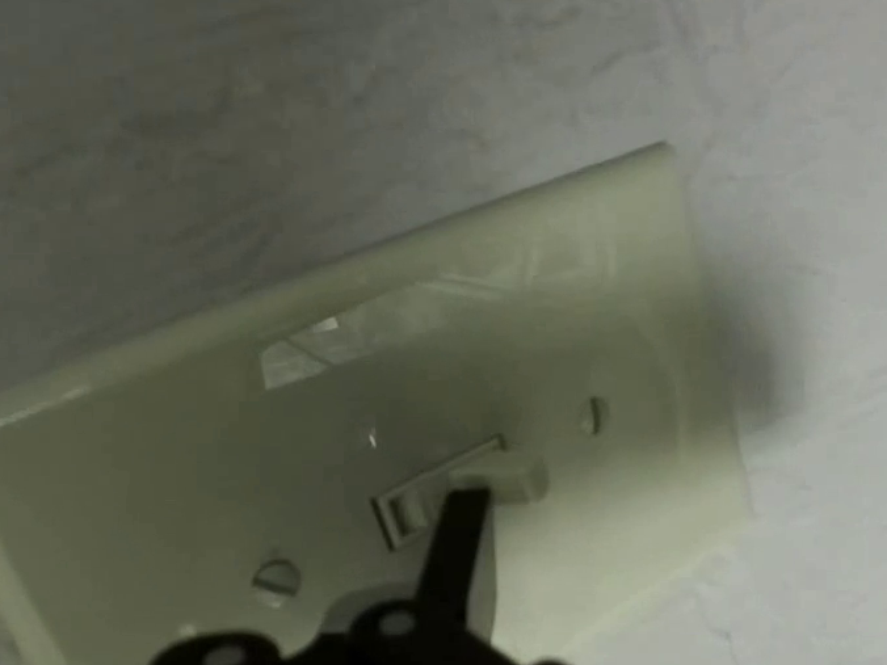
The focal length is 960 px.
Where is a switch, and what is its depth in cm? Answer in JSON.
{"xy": [417, 443], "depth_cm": 15.6}
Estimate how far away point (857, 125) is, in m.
0.201
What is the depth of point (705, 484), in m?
0.193
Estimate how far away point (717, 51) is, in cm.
17.7
